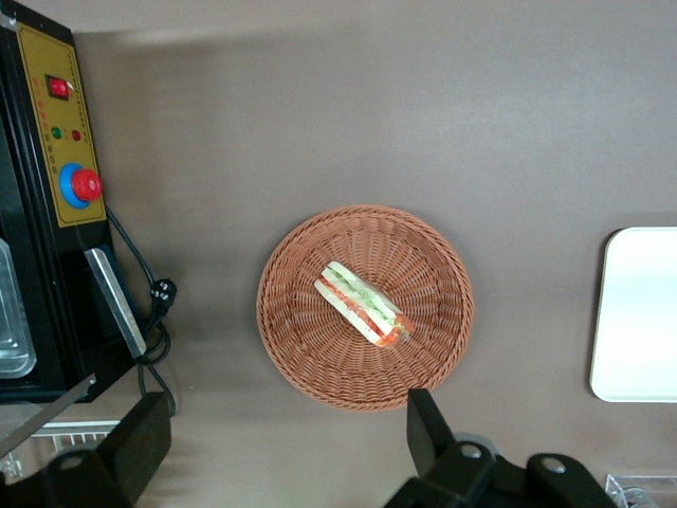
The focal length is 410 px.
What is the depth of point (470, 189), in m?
0.570
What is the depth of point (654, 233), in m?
0.564
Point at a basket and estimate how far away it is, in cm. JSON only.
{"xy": [384, 243], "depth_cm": 57.7}
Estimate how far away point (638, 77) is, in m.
0.530
